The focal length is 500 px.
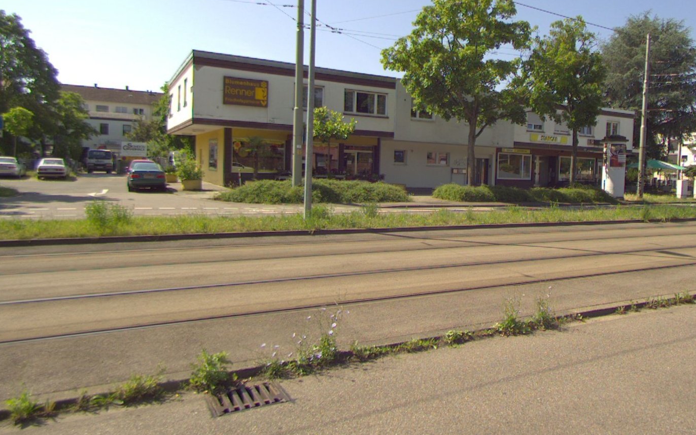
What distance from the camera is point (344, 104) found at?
1214 inches

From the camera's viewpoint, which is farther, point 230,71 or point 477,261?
point 230,71

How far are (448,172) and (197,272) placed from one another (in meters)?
30.5

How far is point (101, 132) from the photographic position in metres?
73.8

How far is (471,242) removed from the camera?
1030 cm

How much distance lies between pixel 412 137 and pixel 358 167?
4.10 metres

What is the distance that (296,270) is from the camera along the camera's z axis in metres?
7.46

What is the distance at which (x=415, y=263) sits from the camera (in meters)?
8.18

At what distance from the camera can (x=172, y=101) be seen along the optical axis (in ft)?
112

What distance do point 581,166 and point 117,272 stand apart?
51.2m

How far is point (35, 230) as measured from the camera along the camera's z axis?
31.7ft

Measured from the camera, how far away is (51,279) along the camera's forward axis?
6851 mm

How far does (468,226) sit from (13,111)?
3893cm

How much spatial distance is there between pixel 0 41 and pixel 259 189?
1470 inches

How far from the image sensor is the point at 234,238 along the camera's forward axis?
407 inches

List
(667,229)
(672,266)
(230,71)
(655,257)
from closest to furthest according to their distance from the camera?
(672,266) → (655,257) → (667,229) → (230,71)

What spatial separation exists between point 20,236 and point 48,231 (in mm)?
449

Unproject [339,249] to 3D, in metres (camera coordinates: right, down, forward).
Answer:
(-0.13, 0.57, 9.37)

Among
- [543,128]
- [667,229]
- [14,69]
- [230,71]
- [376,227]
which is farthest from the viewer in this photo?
[14,69]

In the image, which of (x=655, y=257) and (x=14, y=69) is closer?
(x=655, y=257)

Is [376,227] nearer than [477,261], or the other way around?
[477,261]

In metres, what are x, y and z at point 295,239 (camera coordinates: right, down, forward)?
(-1.05, 0.41, 10.46)

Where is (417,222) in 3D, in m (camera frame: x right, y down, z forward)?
(1.78, 0.13, 12.55)
